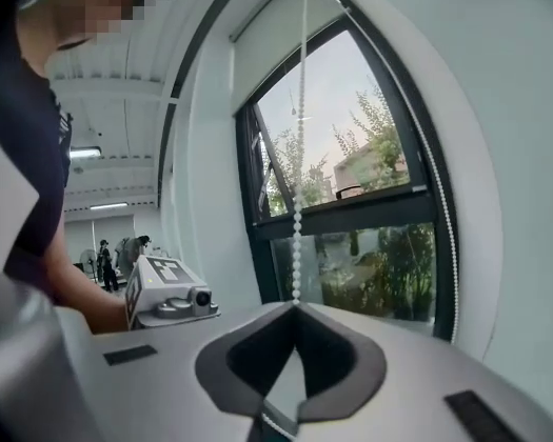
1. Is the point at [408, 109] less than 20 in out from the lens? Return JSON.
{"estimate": true}
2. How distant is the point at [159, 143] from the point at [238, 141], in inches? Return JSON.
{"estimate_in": 93.2}
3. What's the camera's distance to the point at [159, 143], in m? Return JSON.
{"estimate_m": 2.211}
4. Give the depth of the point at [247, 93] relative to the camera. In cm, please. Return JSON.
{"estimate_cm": 69.9}
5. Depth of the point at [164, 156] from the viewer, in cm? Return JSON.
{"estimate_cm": 261.5}
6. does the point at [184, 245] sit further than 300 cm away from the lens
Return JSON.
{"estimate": false}
